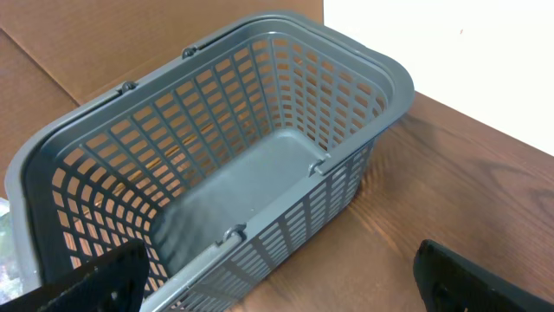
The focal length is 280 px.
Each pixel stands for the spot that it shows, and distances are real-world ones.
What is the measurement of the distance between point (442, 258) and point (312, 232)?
1.261 feet

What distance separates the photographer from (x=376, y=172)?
565 millimetres

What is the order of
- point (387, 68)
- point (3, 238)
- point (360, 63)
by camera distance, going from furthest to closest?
point (3, 238)
point (360, 63)
point (387, 68)

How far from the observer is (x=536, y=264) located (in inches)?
16.97

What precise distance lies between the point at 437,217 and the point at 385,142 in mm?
181

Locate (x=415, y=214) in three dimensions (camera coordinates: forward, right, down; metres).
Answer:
(0.503, 0.246, 0.104)

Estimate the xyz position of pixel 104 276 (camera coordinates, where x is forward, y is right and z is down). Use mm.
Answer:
(76, -48, 33)

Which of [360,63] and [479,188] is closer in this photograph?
[360,63]

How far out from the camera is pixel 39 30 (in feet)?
1.374

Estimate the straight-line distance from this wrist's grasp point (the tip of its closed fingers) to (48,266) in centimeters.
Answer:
26.7

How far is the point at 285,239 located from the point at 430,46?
50.3 cm

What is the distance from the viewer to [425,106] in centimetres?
64.2

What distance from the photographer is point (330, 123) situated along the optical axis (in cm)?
49.5

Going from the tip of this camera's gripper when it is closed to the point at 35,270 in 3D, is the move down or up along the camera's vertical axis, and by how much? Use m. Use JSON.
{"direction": "down", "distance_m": 0.063}

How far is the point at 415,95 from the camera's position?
2.178 ft

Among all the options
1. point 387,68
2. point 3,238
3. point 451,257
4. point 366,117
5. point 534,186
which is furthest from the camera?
point 3,238

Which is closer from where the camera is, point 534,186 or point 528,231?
point 528,231

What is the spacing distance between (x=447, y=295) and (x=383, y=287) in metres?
0.417

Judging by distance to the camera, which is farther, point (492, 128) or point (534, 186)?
point (492, 128)

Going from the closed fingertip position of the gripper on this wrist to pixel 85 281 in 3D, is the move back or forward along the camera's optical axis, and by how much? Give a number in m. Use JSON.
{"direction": "back", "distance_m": 0.027}

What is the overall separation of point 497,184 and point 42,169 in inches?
27.96

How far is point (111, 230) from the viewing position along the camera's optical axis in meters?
0.417

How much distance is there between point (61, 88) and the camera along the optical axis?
0.483m

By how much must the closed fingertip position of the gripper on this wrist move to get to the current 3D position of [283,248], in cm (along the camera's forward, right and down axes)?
(30.2, 0.7, 9.6)

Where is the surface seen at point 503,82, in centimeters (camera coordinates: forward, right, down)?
(51.3, 41.4, -13.6)

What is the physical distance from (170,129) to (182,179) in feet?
0.407

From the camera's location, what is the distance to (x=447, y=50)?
0.558 meters
